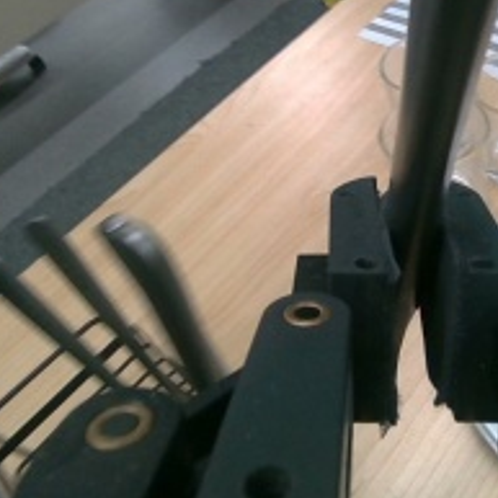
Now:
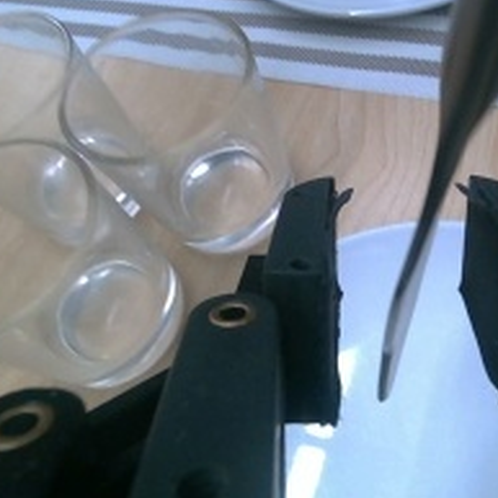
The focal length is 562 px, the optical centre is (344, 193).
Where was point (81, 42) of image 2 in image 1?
hidden
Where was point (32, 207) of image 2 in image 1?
hidden
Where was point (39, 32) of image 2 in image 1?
hidden
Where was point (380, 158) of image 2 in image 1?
out of view
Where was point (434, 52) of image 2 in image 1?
out of view
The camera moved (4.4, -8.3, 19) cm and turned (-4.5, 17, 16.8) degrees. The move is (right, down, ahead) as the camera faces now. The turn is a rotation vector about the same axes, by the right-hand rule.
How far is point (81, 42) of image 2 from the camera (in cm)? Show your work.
Match in image 1: hidden, so can't triangulate
Depth: about 34.7 cm
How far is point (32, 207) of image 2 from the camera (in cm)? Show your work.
Match in image 1: hidden, so can't triangulate
Depth: about 22.8 cm
